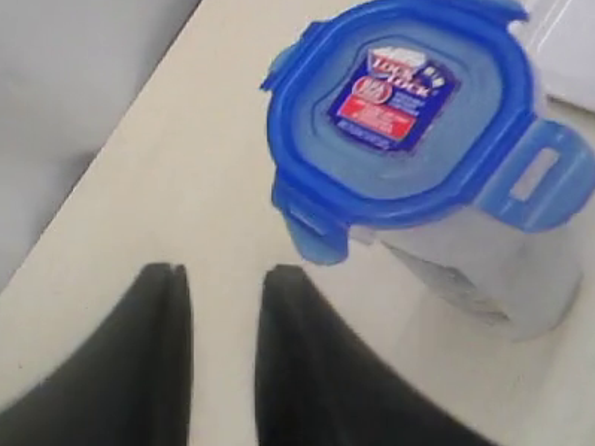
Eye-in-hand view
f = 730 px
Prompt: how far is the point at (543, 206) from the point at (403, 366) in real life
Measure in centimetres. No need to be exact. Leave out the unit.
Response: 20

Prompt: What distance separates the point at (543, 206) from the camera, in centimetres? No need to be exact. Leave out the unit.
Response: 21

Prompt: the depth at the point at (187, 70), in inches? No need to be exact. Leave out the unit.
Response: 21

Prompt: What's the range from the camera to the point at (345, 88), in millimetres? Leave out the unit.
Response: 249

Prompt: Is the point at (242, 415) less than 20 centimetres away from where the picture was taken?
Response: No

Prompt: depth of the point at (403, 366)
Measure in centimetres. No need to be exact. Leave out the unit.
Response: 39

